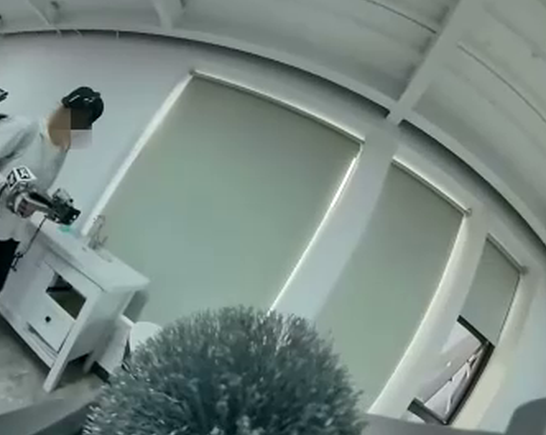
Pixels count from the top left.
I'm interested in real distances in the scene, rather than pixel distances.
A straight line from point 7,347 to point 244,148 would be 6.8 feet long.
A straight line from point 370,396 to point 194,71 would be 9.2 feet long.
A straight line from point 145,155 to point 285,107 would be 3.7 feet long.
